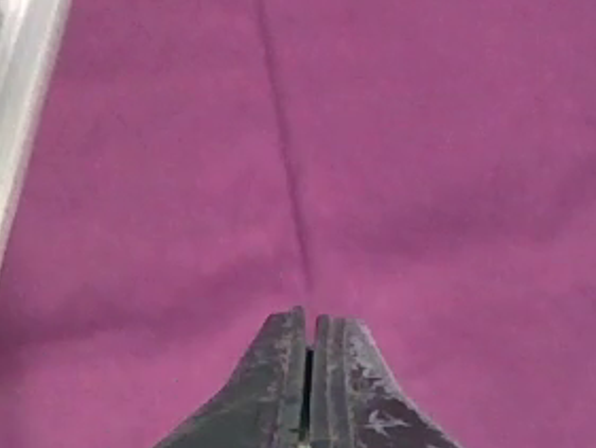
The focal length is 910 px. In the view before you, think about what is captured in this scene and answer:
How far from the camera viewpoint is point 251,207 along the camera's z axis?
1.251 feet

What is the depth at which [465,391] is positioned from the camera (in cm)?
40.1

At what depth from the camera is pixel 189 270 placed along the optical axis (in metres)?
0.370

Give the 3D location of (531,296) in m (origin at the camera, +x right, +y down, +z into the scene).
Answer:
(0.108, 0.033, 0.418)

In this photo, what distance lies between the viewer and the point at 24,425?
13.45 inches

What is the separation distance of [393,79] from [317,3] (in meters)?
0.048

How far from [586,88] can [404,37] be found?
0.100 meters

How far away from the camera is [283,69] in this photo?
1.293 ft

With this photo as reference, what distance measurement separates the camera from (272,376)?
0.360 feet

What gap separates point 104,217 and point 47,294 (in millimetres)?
37

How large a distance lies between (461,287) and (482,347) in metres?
0.028

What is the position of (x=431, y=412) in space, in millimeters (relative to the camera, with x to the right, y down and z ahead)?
(59, 82, 395)

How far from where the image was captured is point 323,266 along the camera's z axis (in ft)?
1.272

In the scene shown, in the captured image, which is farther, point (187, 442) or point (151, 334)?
point (151, 334)

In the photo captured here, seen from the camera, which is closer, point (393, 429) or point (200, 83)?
point (393, 429)

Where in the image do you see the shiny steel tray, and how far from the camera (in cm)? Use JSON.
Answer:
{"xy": [47, 18], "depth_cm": 29.8}

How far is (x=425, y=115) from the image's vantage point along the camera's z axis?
1.357ft
